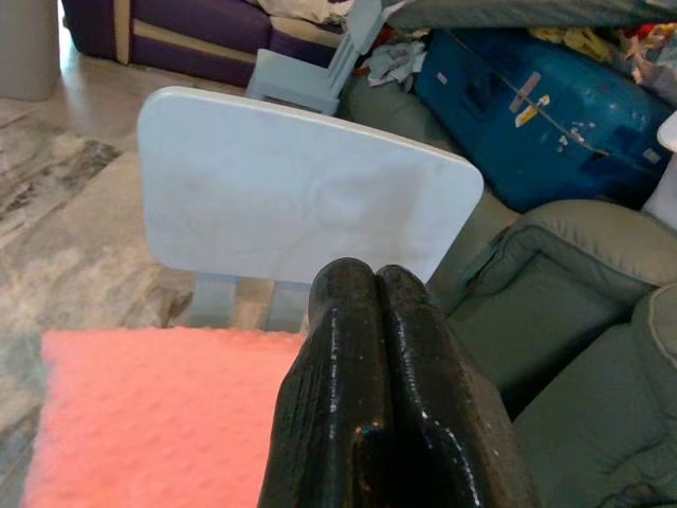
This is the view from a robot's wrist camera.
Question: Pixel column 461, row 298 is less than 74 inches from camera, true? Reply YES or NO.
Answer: YES

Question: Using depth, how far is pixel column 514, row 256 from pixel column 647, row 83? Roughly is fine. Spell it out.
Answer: Nineteen inches

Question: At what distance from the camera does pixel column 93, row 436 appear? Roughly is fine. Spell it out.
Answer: Fourteen inches

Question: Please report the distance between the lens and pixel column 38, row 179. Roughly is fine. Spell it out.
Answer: Forty-three inches

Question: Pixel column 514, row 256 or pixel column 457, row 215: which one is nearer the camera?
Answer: Pixel column 457, row 215

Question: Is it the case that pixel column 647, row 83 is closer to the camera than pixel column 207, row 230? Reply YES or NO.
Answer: NO

